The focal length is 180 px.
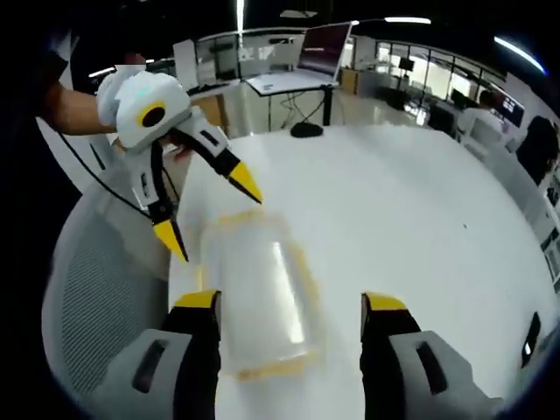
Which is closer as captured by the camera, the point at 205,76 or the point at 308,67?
the point at 308,67

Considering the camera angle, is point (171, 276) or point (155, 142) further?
point (171, 276)

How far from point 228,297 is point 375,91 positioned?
5.172 meters

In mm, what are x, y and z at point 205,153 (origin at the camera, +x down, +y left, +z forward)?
(-63, 87, 176)

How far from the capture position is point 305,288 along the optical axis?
0.228 metres

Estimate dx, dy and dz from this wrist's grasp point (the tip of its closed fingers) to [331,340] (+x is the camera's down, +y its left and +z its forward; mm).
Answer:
(97, -41, 51)

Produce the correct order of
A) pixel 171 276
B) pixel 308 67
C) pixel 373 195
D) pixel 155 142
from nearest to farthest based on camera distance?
pixel 155 142 < pixel 171 276 < pixel 373 195 < pixel 308 67

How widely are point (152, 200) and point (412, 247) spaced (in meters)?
0.366

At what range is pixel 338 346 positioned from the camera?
0.566ft

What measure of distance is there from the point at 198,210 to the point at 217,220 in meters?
0.055

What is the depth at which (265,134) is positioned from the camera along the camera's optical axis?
538 millimetres

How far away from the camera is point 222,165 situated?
17.8 centimetres

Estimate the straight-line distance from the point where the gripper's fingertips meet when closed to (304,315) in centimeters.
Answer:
10.4

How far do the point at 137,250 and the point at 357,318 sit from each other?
1.095 feet

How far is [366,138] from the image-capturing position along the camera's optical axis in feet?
1.684

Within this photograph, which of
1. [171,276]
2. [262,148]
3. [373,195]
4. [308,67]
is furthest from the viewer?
[308,67]

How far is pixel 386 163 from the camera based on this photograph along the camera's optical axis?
41.9 centimetres

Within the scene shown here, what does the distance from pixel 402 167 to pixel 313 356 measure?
1.509 feet

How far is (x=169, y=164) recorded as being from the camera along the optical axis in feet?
2.189

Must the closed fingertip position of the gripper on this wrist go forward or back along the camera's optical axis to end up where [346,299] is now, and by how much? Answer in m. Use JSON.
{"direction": "forward", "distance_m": 0.086}

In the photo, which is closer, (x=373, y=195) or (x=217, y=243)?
(x=217, y=243)

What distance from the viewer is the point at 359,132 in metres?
0.546

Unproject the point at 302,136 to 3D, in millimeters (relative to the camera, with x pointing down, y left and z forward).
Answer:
(-225, -43, 506)

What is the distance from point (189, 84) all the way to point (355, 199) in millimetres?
4613

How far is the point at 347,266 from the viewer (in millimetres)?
245

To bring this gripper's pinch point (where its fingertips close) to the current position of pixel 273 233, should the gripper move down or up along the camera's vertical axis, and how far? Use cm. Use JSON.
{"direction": "up", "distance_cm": 2.4}

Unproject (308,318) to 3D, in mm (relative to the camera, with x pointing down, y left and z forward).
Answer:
(130, -26, 200)
